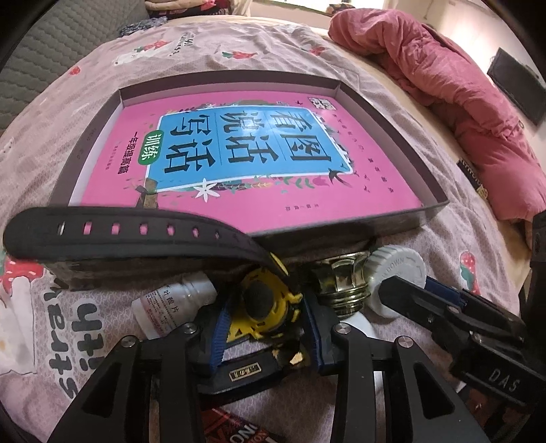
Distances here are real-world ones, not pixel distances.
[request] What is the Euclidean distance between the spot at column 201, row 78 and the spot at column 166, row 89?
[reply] 4.5 centimetres.
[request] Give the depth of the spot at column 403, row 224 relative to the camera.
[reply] 13.6 centimetres.
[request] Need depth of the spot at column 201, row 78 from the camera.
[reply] 19.5 centimetres.
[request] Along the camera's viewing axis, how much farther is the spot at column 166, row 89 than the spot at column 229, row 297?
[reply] 8.9 centimetres.
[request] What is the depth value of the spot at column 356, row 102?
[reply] 22.1 centimetres.
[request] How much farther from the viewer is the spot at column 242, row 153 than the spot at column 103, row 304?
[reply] 7.0 centimetres.
